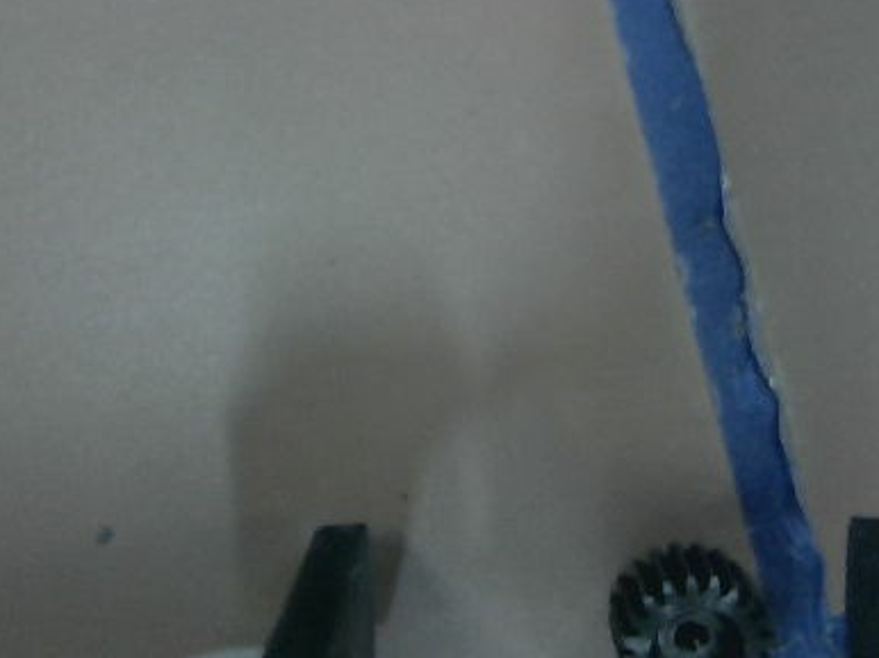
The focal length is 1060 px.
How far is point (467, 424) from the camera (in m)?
0.152
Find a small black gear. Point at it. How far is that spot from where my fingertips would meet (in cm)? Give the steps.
Where the fingertips would meet: at (604, 567), depth ≈ 16.0 cm
Small black gear: at (691, 627), depth ≈ 15.3 cm
Ahead = object depth - fingertip depth = 15.3 - 16.0 = -0.7 cm
Right of the fingertips ≈ 1.2 cm
Down from the fingertips ≈ 0.6 cm
Distance = √(ahead² + right² + down²) = √((-0.7)² + 1.2² + 0.6²) = 1.5 cm
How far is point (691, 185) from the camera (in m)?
0.150
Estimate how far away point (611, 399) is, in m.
0.153
